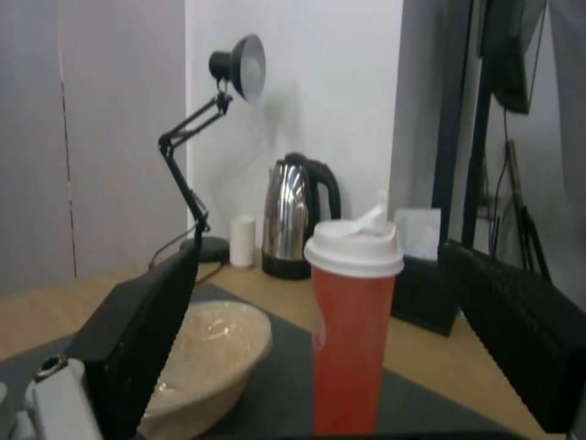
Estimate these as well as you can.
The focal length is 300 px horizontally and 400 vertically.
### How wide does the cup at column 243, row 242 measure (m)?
roughly 0.070 m

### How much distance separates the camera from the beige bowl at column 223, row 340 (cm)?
roughly 42.4 cm

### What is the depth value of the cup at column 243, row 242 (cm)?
roughly 80.5 cm

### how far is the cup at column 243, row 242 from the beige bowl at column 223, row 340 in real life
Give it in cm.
roughly 39.1 cm

